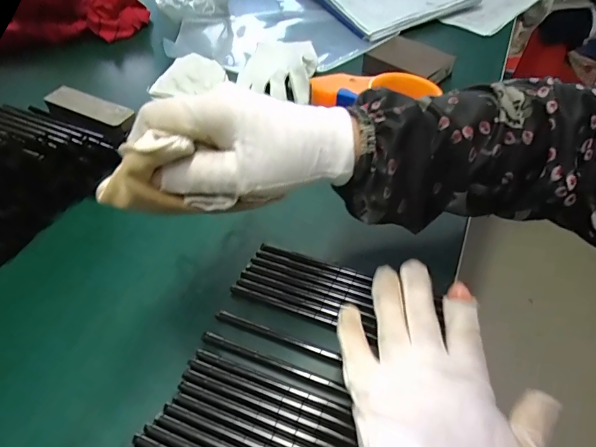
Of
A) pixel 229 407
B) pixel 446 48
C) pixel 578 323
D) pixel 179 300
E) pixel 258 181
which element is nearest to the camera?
pixel 258 181

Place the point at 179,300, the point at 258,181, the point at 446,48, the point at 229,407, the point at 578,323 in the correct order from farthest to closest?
the point at 446,48 → the point at 578,323 → the point at 179,300 → the point at 229,407 → the point at 258,181

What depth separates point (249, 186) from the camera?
8.37 inches

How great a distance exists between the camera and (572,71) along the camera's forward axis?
6.672ft

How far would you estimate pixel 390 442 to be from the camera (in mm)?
186

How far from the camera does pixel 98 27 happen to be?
63.2 centimetres

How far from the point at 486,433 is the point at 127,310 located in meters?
0.274

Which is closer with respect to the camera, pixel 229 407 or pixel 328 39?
pixel 229 407

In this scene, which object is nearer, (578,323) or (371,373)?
(371,373)

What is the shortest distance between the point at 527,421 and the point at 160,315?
261 mm

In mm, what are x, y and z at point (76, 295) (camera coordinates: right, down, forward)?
(-190, 61, 346)

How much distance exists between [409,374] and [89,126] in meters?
0.432

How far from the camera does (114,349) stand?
313 millimetres

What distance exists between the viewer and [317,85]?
0.428 metres

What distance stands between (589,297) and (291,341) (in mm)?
475

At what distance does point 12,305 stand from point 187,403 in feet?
0.614

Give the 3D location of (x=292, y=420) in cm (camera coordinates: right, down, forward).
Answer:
(-0.4, 12.9, 26.5)

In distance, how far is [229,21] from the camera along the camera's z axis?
2.271 ft

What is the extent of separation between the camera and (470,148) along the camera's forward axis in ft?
0.789

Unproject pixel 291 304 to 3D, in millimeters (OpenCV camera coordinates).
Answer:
(-5, 64, 321)

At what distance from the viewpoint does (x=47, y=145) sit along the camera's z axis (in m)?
0.374

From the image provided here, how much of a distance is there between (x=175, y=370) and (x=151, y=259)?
0.111 m
